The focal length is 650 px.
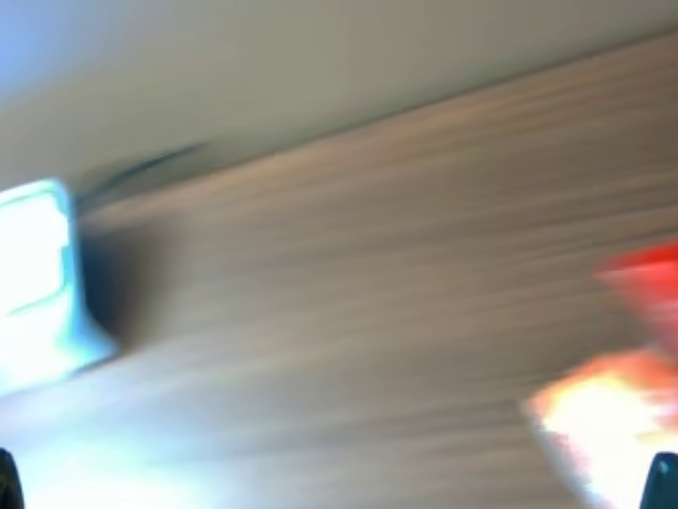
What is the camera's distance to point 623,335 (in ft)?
1.196

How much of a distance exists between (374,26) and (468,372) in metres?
0.238

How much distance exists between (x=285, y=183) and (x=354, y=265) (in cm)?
9.6

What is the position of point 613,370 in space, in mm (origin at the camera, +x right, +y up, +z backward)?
(151, -64, -357)

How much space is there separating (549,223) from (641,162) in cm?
6.9

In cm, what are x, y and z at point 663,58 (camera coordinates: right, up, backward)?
(21.9, 13.2, -43.3)

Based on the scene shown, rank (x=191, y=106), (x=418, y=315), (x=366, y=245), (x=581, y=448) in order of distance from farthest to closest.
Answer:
(x=191, y=106)
(x=366, y=245)
(x=418, y=315)
(x=581, y=448)

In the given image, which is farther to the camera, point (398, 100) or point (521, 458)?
point (398, 100)

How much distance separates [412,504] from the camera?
0.362m

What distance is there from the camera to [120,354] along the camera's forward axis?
474mm

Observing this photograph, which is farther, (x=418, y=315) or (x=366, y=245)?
(x=366, y=245)

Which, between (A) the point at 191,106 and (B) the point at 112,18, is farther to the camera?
(A) the point at 191,106

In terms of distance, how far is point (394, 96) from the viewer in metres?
0.494

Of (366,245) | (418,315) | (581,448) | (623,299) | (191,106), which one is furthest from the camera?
(191,106)

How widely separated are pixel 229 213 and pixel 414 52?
18.3cm

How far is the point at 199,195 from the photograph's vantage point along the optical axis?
51.7 centimetres

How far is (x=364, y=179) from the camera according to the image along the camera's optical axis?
47.0 centimetres

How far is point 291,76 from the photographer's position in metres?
0.469

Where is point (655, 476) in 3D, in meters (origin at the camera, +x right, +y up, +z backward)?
(0.045, -0.032, -0.092)

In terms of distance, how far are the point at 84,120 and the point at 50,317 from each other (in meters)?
0.155

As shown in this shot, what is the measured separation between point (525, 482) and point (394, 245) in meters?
0.169

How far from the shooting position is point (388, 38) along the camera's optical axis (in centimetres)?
44.7

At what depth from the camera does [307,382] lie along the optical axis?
1.363ft
